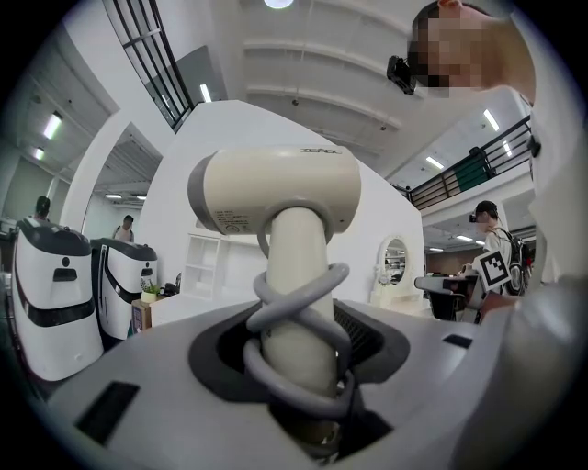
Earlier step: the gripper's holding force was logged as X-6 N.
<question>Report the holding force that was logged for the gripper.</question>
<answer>X-6 N</answer>
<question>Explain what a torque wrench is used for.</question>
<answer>A torque wrench is used to tighten a bolt or nut to a set torque.</answer>
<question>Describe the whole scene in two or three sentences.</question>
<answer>A pale hair dryer with its cord coiled around the handle fills the middle of a wide fisheye view. Behind it is a bright indoor space with white walls, shelves and an oval mirror, with white and black machines on the left. A person with a blurred face leans in at the upper right, and other people are in the background.</answer>
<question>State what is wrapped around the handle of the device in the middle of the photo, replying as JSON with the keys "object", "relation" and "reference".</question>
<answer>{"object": "grey cord", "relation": "wrapped around", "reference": "handle of the device"}</answer>
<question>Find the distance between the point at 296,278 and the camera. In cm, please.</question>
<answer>About 9 cm.</answer>
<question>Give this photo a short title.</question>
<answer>Hair dryer in a robotics workspace</answer>
